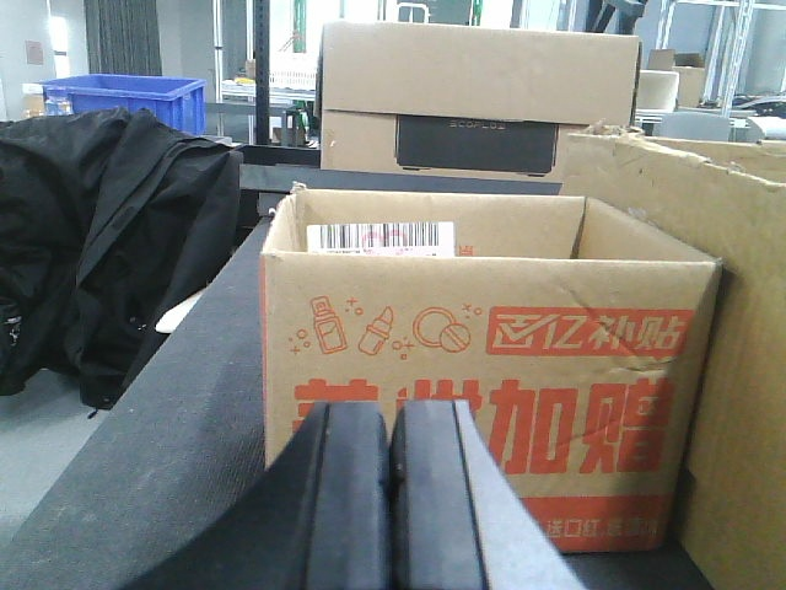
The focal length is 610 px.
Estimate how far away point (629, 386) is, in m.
0.291
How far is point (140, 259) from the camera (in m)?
1.001
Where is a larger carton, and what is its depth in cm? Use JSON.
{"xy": [563, 322], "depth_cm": 27.6}
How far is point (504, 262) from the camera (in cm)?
27.0
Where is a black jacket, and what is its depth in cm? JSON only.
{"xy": [118, 203], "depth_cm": 96.7}
